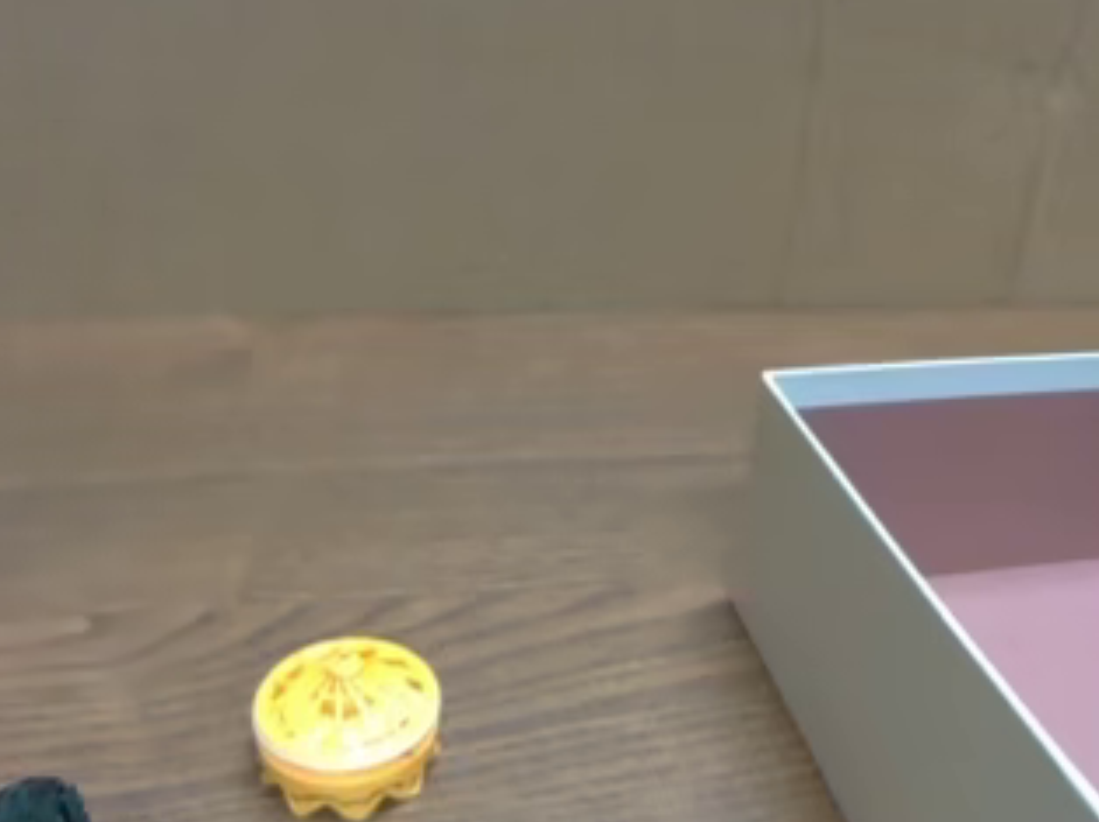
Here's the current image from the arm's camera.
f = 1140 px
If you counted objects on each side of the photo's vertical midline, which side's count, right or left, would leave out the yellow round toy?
right
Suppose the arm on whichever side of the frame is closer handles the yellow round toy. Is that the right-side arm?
no
